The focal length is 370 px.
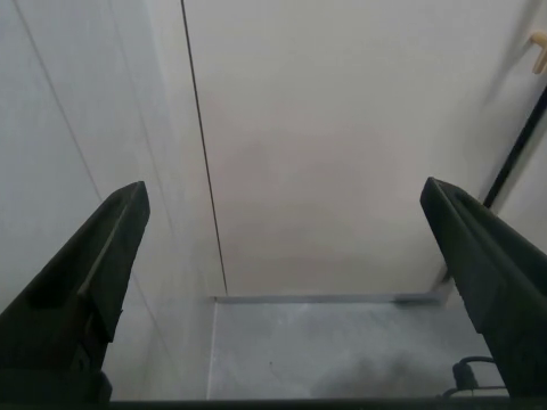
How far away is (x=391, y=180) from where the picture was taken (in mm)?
534

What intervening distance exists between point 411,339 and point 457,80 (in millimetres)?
565

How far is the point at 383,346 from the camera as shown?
77.4 centimetres

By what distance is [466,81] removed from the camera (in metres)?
0.428

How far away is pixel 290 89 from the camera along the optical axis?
1.419 ft

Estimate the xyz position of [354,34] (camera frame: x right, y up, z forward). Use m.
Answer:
(0.084, 0.178, 0.390)

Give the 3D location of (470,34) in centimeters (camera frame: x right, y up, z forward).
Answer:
(20.3, 17.7, 39.1)

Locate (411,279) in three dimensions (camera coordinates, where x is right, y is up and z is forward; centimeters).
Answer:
(25.9, -14.0, 70.2)

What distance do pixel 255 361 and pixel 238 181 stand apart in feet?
1.358

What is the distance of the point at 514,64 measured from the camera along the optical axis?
0.415 m

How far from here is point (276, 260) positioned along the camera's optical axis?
65.7cm

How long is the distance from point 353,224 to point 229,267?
232 mm

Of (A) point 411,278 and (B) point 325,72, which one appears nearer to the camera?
(B) point 325,72

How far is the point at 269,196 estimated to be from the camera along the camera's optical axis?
0.551 meters

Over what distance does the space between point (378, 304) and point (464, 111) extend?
19.67 inches

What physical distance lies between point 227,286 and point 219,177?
0.274 meters

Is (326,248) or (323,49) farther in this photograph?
(326,248)

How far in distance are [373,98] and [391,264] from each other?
337 mm

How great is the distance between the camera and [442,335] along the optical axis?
2.611 feet

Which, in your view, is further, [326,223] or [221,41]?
[326,223]

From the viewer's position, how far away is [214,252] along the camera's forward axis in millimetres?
636
